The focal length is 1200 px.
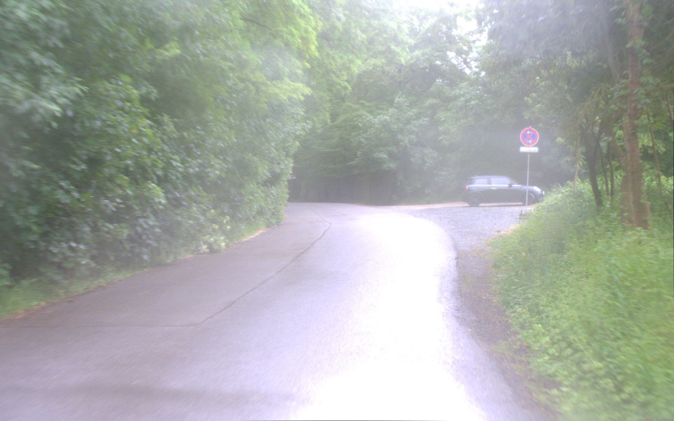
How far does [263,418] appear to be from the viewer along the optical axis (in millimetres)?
8397

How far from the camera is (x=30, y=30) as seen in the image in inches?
571

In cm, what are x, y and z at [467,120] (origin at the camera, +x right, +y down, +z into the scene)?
(714, -457, 6463)

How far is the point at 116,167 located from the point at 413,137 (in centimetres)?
5028

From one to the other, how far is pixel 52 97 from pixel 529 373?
6.31 m

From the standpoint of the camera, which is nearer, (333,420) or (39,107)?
(333,420)

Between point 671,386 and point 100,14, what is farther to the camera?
point 100,14

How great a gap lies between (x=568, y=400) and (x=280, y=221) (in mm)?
33329

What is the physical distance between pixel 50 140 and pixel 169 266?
7882 millimetres

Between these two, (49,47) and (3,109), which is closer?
(3,109)

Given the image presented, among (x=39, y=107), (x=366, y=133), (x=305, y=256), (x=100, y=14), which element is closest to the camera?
(x=39, y=107)

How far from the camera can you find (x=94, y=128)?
15.6m

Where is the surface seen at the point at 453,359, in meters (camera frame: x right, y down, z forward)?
(1.14, 1.48, 11.63)

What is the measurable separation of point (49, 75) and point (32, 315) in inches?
119

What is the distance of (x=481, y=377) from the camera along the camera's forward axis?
1076cm

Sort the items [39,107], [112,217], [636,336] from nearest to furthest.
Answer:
[636,336] < [39,107] < [112,217]

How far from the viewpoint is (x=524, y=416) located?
29.6 ft

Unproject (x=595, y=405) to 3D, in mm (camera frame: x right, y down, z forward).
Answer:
(2257, 1713, 10411)

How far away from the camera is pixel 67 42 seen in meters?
14.7

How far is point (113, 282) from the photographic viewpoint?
1913 centimetres

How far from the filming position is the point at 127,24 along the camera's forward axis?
1542cm

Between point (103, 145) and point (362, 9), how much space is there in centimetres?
2258

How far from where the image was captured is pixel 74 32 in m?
14.8
